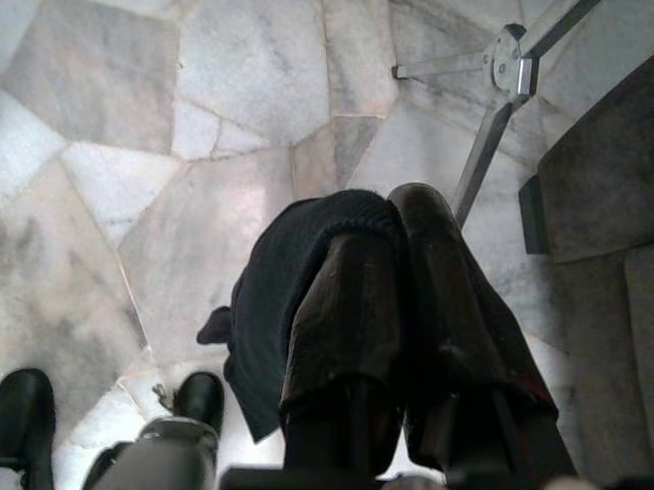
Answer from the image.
Tell me whether point (634, 299) is closer to the camera than point (587, 297). True or false? True.
What's the 3D distance point (631, 167) to point (554, 228) (millimeters)? Leave out the unit. 160
For this image, is the camera closer to point (412, 96) or not, when compared with point (406, 235)? True or false? False.
Going by depth from the camera, is point (631, 167) the nearer one relative to point (140, 182)? True or false? True.
Guess how far point (554, 228) is from the lens. Measure in millimeters. Leave out the unit. 646
How far do you reckon point (634, 299) is from point (140, 182) (millimeters)? Leave out the unit. 712
If you measured straight from point (406, 235) to point (587, 297) with a ruler, what would you get (millimeters)? Leave out the unit. 623
